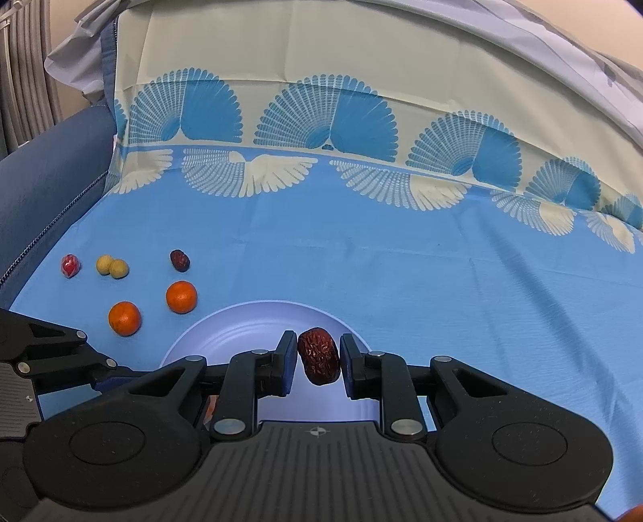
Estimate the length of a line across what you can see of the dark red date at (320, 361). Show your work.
Real size ≈ 2.6 cm
Edge pixels: (310, 329), (328, 383)
Apparent size = √((328 − 310)² + (383 − 329)²) = 57 px
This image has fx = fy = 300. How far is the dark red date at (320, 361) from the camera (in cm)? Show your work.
Depth = focal length × real size / apparent size = 300 × 2.6 / 57 = 13.7 cm
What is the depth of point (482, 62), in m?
0.422
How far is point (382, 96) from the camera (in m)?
0.489
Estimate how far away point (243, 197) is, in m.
0.472
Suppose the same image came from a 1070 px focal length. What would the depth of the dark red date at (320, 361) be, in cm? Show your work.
Depth = focal length × real size / apparent size = 1070 × 2.6 / 57 = 48.8 cm
